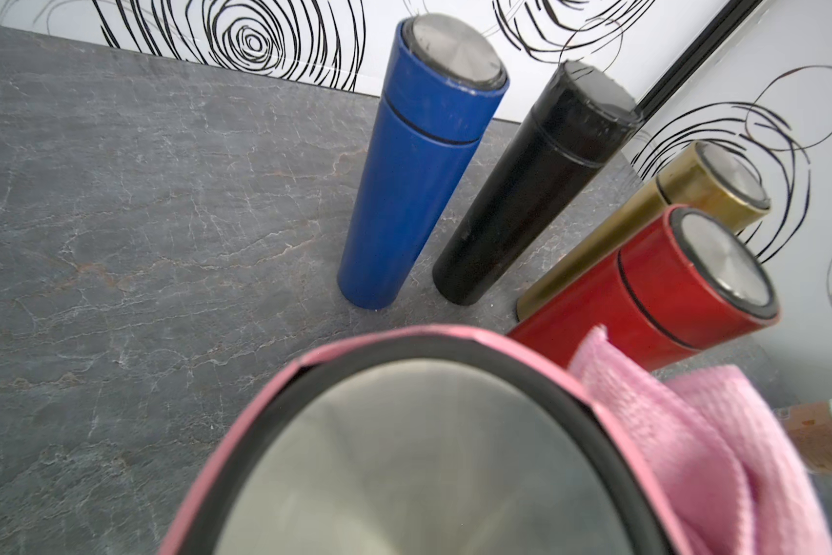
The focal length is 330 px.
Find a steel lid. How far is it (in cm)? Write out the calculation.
Position in the image: (443, 41)
Opposite edges: (407, 20), (506, 79)
Size in pixels = √((506 − 407)² + (79 − 20)²) = 115 px
Real size ≈ 5.7 cm
Depth = focal length × real size ÷ size in pixels = 330 × 5.7 ÷ 115 = 16.4 cm
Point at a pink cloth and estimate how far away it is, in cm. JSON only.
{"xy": [700, 423], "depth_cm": 10.3}
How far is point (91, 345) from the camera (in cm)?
23.4
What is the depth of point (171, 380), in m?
0.240
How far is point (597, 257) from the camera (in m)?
0.288
